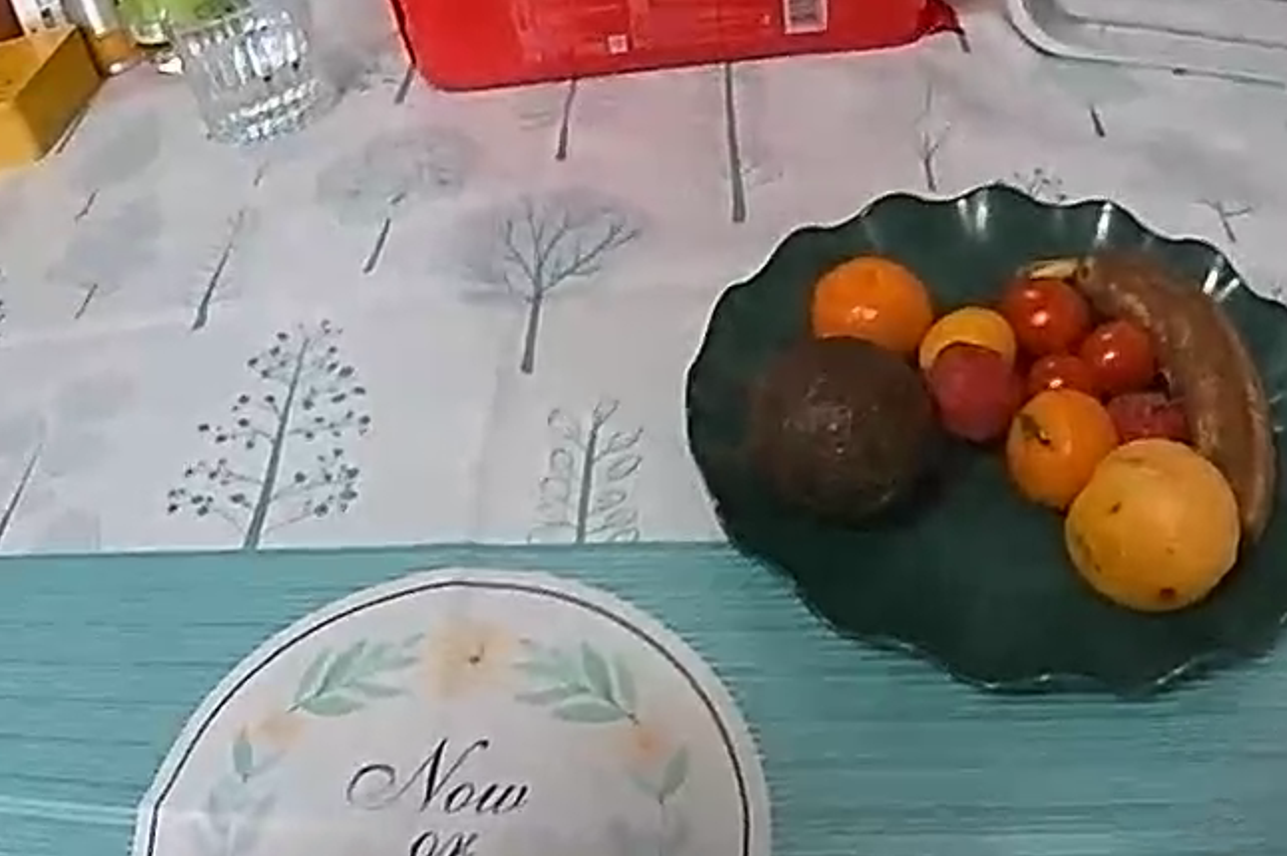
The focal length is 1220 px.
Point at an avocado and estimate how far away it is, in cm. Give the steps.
Location: (845, 427)
Opposite edges: (787, 347), (890, 512)
Apparent size = sqrt((890 - 787)**2 + (512 - 347)**2) = 195 px
Physical size ~ 6.3 cm
Distance = focal length * physical size / apparent size = 1220 * 6.3 / 195 = 39.4 cm
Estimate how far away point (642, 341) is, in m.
0.486
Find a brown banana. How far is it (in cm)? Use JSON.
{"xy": [1190, 385], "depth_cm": 38.9}
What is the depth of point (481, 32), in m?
0.590
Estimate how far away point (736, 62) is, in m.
0.609
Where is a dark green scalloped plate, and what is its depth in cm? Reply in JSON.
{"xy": [1013, 612], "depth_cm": 37.6}
